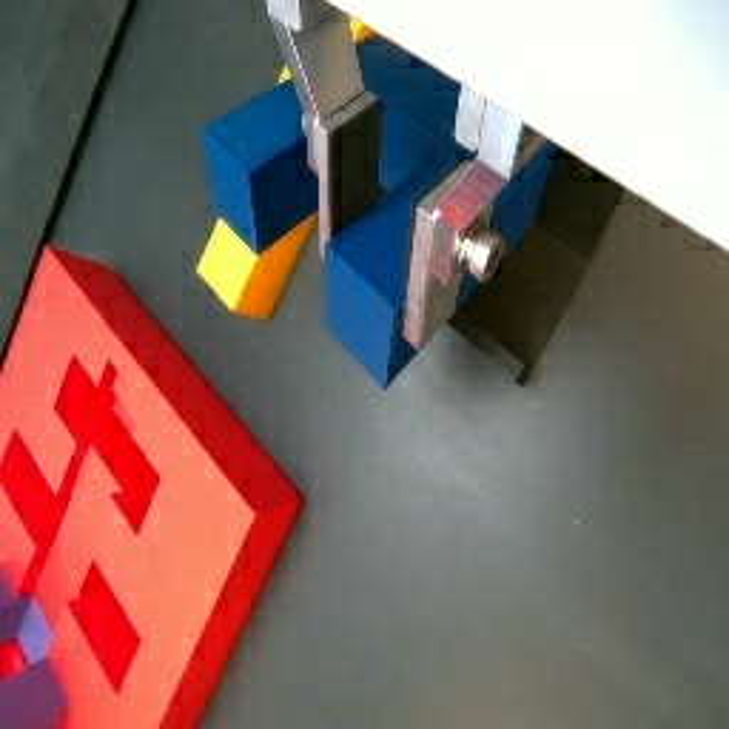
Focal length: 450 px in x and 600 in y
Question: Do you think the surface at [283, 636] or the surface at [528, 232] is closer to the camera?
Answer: the surface at [528, 232]

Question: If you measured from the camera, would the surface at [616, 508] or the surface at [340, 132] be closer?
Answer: the surface at [340, 132]

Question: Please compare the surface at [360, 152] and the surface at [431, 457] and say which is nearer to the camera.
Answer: the surface at [360, 152]

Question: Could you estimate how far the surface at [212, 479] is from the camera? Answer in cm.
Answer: around 25.1cm

